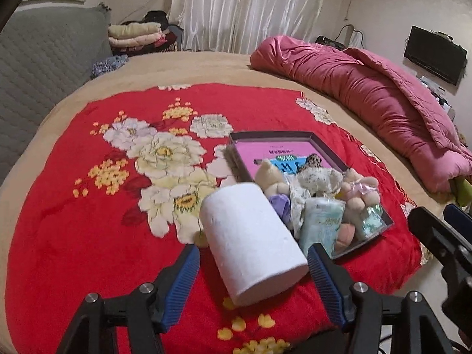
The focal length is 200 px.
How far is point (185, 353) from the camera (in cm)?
16.2
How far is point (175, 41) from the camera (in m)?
1.785
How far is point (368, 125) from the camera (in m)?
0.765
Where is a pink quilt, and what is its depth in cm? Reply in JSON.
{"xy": [388, 98], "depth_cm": 61.4}
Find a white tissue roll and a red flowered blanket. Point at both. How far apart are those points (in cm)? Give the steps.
White tissue roll: at (260, 260), depth ≈ 17.9 cm
Red flowered blanket: at (109, 213), depth ≈ 25.5 cm
Offset across the image ≈ 23.3 cm
Depth offset = 25.5 - 17.9 = 7.6 cm
Straight-line distance = √(offset across the image² + depth offset²) = √(23.3² + 7.6²) = 24.5 cm
